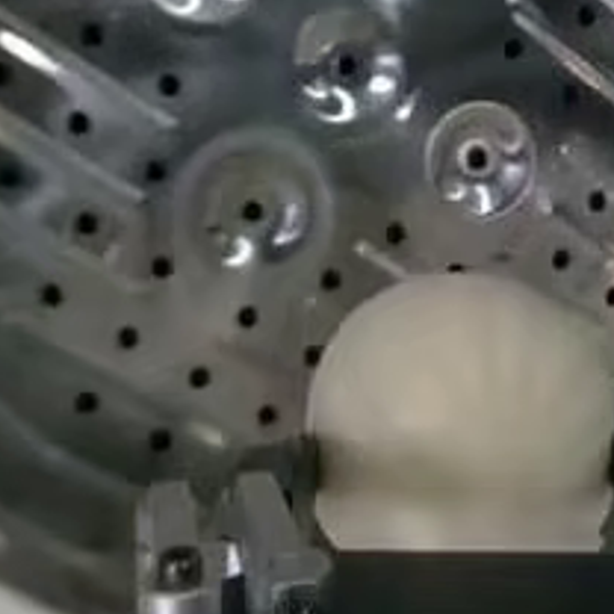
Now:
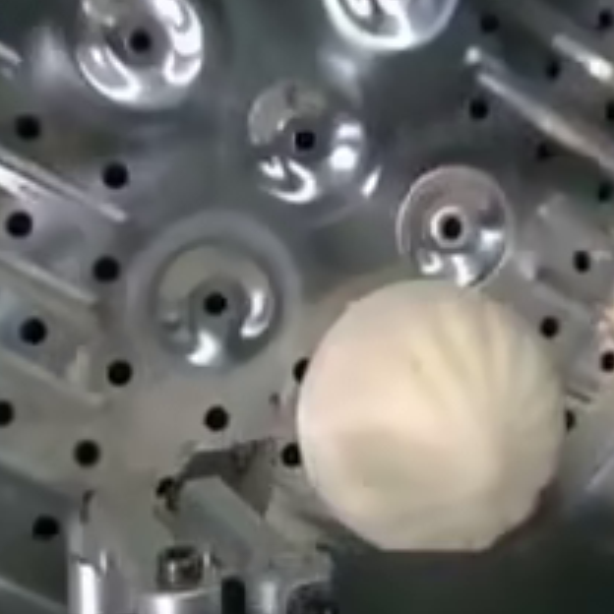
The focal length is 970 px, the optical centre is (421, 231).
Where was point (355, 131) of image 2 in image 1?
[394, 60]
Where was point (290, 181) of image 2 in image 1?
[331, 103]
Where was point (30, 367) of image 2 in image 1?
[81, 256]
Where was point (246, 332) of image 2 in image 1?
[279, 239]
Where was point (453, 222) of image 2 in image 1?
[479, 154]
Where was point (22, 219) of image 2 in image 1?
[81, 119]
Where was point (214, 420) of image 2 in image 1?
[245, 318]
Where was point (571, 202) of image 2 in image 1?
[591, 144]
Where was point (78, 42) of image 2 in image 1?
out of view
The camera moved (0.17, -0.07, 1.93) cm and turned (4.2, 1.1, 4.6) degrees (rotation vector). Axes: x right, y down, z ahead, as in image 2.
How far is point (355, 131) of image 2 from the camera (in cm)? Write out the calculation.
Match in image 1: (394, 60)
Lens distortion: small
With the camera's turn undone = (394, 60) rotated by (-4.2, -1.1, -4.6) degrees = (365, 136)
Shift in x = 365 - 355 = 10 px
Pixels from centre = 365 - 421 = -56 px
Depth = (focal length * move right - pixels from centre * move ahead) / shift = (970 * 0.17 - (-56) * 1.93) / 10 = (164.9 - (-108.08)) / 10 = 272.98 / 10 = 27.3 cm
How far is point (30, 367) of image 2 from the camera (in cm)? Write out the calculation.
Match in image 1: (81, 256)
Lens distortion: small
With the camera's turn undone = (81, 256) rotated by (-4.2, -1.1, -4.6) degrees = (64, 356)
Shift in x = 64 - 30 = 34 px
Pixels from centre = 64 - 421 = -357 px
Depth = (focal length * move right - pixels from centre * move ahead) / shift = (970 * 0.17 - (-357) * 1.93) / 34 = (164.9 - (-689.01)) / 34 = 853.91 / 34 = 25.1 cm
